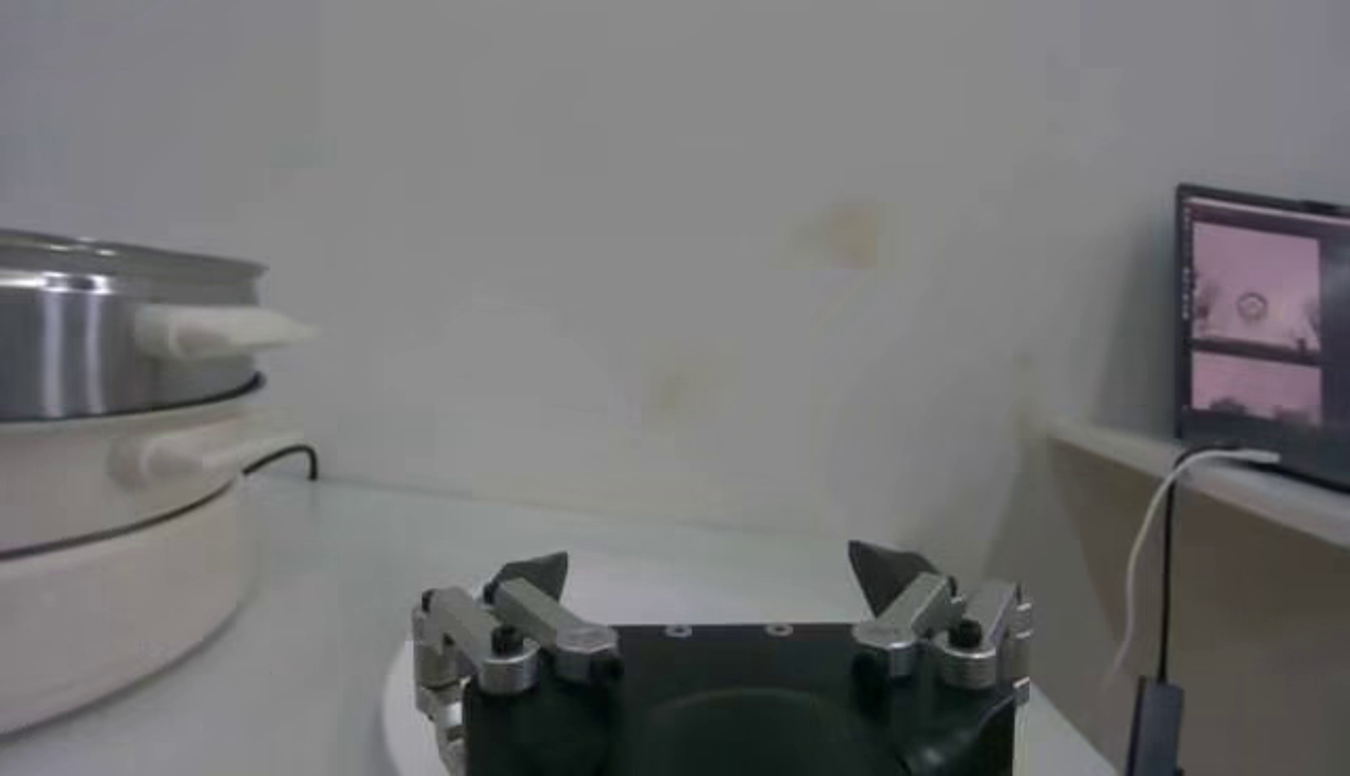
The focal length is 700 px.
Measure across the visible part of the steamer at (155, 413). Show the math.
Actual size ≈ 21.8 cm
Opposite edges: (155, 249), (155, 673)
Apparent size = 673 − 249 = 424 px
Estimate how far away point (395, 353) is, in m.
0.69
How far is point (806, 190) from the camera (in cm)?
69.8
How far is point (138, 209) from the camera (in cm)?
67.4
